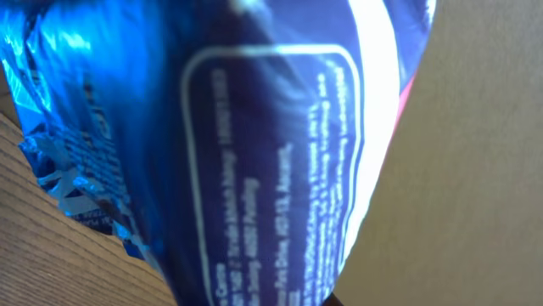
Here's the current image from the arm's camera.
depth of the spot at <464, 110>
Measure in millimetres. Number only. 209
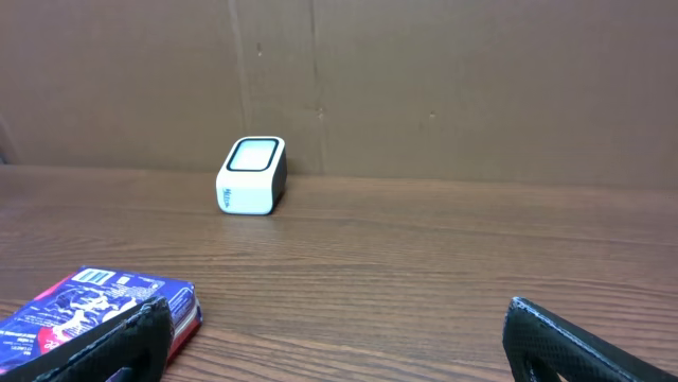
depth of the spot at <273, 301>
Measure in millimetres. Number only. 361
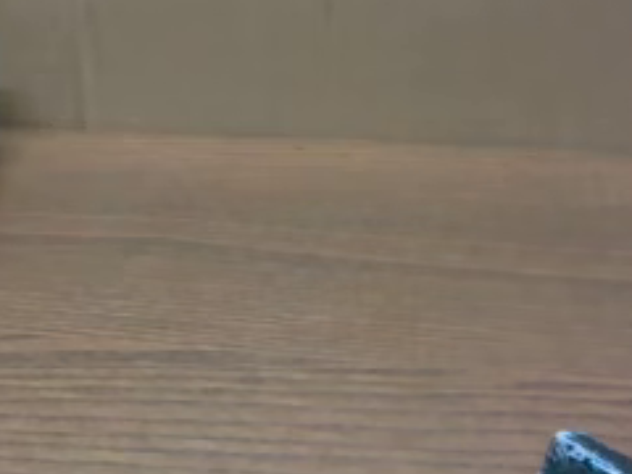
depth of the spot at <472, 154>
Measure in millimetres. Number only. 629
